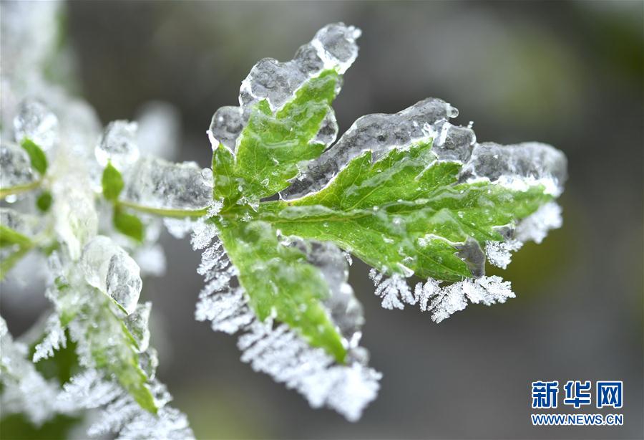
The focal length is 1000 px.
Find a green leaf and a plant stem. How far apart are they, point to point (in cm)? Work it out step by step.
Green leaf: at (406, 213), depth ≈ 11.4 cm
Plant stem: at (164, 211), depth ≈ 12.8 cm
Gap in the image plane ≈ 3.0 cm
Depth gap = 12.8 − 11.4 = 1.4 cm
Total distance = √(gap in the image plane² + depth gap²) = √(3.0² + 1.4²) = 3.3 cm
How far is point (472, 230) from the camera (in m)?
0.113
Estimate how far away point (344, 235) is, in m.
0.115
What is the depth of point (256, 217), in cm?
11.6
